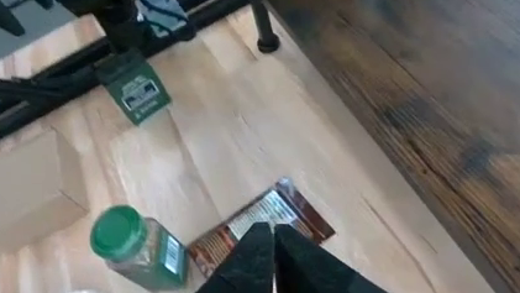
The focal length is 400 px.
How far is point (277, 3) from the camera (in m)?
0.396
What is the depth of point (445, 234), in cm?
34.7
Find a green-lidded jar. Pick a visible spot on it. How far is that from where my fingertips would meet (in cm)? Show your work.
Where the fingertips would meet: at (272, 238), depth ≈ 10.9 cm
Green-lidded jar: at (134, 242), depth ≈ 30.7 cm
Ahead = object depth - fingertip depth = 30.7 - 10.9 = 19.8 cm
Right of the fingertips ≈ -8.8 cm
Down from the fingertips ≈ 3.7 cm
Distance = √(ahead² + right² + down²) = √(19.8² + (-8.8)² + 3.7²) = 22.0 cm
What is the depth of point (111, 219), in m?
0.319
